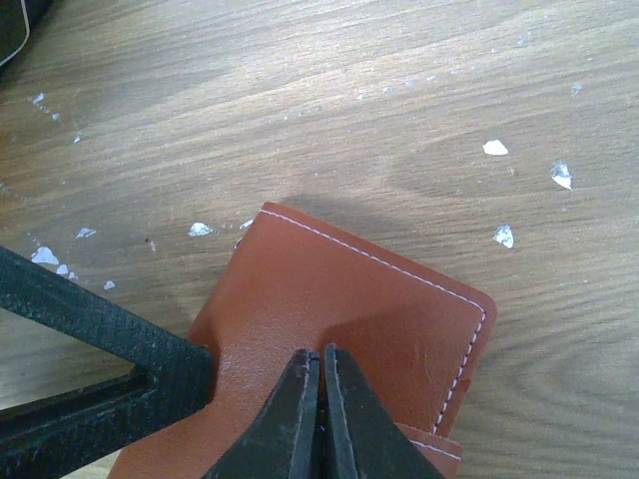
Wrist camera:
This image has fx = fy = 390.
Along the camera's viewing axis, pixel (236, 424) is 10.1 centimeters out.
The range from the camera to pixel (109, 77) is 18.0 centimeters.
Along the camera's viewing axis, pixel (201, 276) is 13.4 centimeters out.
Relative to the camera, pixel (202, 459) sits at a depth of 9.9 centimeters.
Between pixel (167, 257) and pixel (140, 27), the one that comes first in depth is pixel (167, 257).
